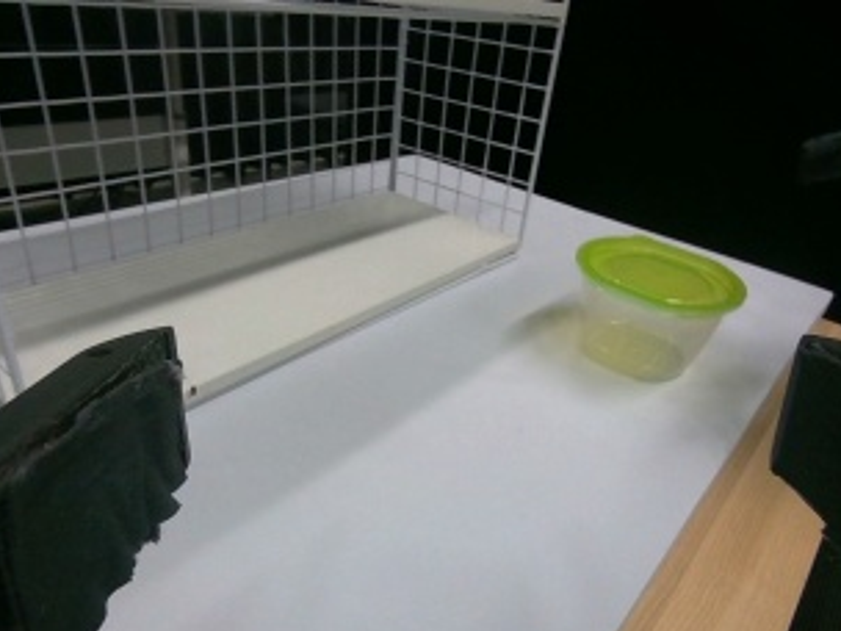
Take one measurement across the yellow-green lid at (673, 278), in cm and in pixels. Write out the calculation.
Physical size ≈ 10.0 cm
Endpoints: (584, 245), (739, 303)
Size in the image = √((739 - 584)² + (303 - 245)²) = 165 px
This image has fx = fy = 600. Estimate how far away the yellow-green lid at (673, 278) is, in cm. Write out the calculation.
Depth = focal length × physical size / size in the image = 600 × 10.0 / 165 = 36.4 cm
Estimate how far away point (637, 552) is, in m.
0.261
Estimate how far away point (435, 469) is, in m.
0.291
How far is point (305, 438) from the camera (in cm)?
29.8
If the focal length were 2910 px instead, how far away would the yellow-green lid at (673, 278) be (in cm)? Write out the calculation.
Depth = focal length × physical size / size in the image = 2910 × 10.0 / 165 = 176.4 cm
